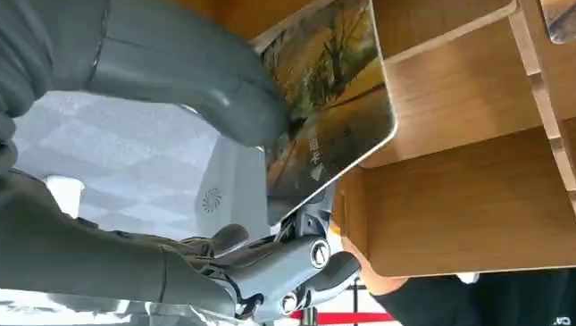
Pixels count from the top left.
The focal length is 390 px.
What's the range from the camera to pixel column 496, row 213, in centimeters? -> About 17.3cm from the camera.
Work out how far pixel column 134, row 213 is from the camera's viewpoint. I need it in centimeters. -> It's 355.0cm away.
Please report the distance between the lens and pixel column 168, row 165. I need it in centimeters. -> About 245.9cm from the camera.
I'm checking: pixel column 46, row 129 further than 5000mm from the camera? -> No.
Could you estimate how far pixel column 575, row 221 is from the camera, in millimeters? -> Estimated at 155mm.
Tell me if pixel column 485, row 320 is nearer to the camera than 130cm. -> Yes.
